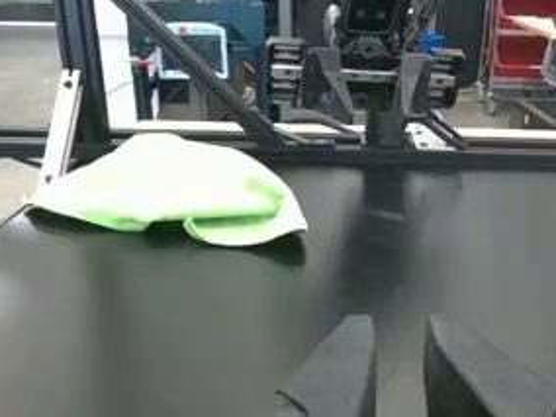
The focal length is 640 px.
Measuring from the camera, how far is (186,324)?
17.38 inches

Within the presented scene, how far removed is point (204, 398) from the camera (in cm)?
36.9

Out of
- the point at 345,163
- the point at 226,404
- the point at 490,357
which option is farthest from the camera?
the point at 345,163

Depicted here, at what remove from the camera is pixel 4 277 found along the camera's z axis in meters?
0.511

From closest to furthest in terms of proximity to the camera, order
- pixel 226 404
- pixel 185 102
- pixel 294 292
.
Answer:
pixel 226 404 → pixel 294 292 → pixel 185 102

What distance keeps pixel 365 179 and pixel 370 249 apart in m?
0.177

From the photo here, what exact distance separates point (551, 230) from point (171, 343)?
1.196 feet

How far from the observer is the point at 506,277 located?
490mm

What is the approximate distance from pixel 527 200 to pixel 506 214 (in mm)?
49

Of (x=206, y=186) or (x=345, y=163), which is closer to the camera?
(x=206, y=186)

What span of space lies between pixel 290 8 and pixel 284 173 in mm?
2188

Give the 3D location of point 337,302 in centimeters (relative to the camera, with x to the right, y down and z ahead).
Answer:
(4.5, 6.9, 46.3)

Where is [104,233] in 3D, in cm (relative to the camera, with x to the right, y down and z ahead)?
(-15.3, 2.3, 58.2)

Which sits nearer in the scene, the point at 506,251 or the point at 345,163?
the point at 506,251

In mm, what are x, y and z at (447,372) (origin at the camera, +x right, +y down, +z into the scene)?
(24, 23, 86)

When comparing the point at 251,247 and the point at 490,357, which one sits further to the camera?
the point at 251,247

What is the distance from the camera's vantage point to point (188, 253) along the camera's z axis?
540 millimetres

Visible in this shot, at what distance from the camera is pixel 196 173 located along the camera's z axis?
2.015ft

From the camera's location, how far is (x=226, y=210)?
21.98 inches

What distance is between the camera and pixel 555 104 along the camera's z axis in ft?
8.688

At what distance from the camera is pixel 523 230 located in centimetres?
57.2

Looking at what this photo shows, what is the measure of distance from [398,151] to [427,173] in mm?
49

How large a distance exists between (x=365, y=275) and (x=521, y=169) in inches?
13.18
